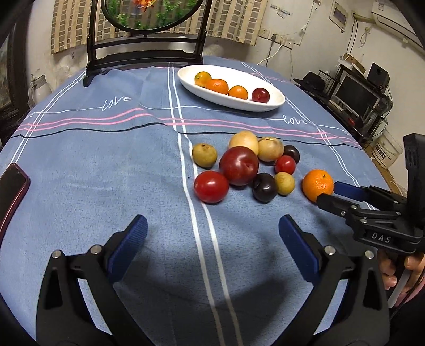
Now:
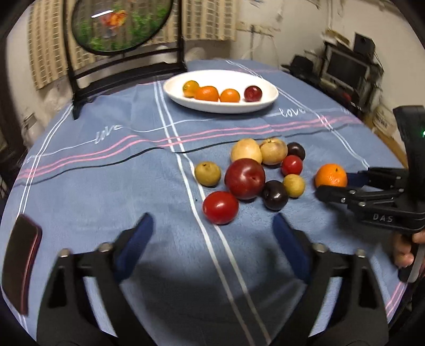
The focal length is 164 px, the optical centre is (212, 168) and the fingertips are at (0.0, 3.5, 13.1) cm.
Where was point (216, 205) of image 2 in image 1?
[208, 182]
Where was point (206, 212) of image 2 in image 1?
[196, 187]
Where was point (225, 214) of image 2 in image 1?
[214, 193]
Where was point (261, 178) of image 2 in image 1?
[254, 167]
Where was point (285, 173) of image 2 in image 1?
[278, 170]
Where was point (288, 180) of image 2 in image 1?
[279, 176]
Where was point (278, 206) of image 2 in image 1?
[266, 198]
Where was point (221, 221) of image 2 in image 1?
[209, 199]
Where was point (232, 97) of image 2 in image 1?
[240, 94]
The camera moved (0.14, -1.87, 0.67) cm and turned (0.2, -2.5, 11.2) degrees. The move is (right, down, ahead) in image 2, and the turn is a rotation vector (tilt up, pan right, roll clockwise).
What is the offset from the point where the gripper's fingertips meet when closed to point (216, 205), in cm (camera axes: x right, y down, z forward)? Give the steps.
In image 1: (208, 182)
Lens distortion: small
Without the rotation = (208, 182) rotated by (-0.2, 2.5, -11.2) degrees = (218, 182)
Parallax in y = 182 - 205 = -23 px
Pixels from centre = 182 - 168 = 14 px
Depth = (focal length * move down - pixels from centre * move ahead) / parallax = (164 * (-1.87) - 14 * 0.67) / (-23) = (-306.68 - 9.38) / (-23) = -316.06 / (-23) = 13.7 cm
Right of the camera = (x - centre x) * depth / focal length = (216 - 212) * 13.7 / 164 = 0.3 cm
Down from the camera = (y - centre y) * depth / focal length = (205 - 168) * 13.7 / 164 = 3.1 cm
Offset = (right, down, depth) - fingertips = (0.3, 3.1, 13.7) - (0.0, 3.5, 13.1) = (0.3, -0.4, 0.6) cm
Between the fingers? maybe
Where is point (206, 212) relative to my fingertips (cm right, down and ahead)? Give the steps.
In image 1: (196, 187)
Lens distortion: small
Without the rotation = (196, 187) rotated by (-0.2, 2.5, -11.2) degrees = (207, 190)
Parallax in y = 190 - 212 = -22 px
Pixels from centre = 190 - 168 = 22 px
Depth = (focal length * move down - pixels from centre * move ahead) / parallax = (164 * (-1.87) - 22 * 0.67) / (-22) = (-306.68 - 14.74) / (-22) = -321.42 / (-22) = 14.6 cm
Right of the camera = (x - centre x) * depth / focal length = (206 - 212) * 14.6 / 164 = -0.5 cm
Down from the camera = (y - centre y) * depth / focal length = (212 - 168) * 14.6 / 164 = 3.9 cm
Offset = (right, down, depth) - fingertips = (-0.5, 3.9, 14.6) - (0.0, 3.5, 13.1) = (-0.5, 0.4, 1.5) cm
Between the fingers? maybe
